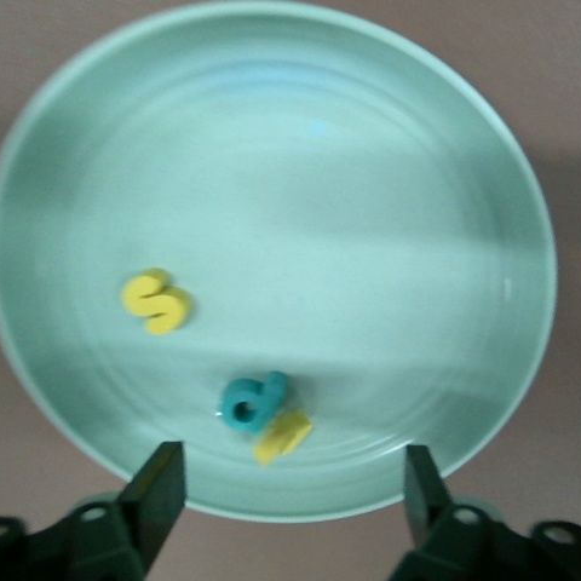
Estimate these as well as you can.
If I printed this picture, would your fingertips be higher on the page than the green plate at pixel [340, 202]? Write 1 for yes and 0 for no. 0
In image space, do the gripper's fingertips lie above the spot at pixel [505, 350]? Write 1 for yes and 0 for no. 0
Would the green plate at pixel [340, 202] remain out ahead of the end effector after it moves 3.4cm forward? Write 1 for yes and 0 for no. 0
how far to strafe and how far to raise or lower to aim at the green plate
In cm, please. right 1.5 and up 9.1
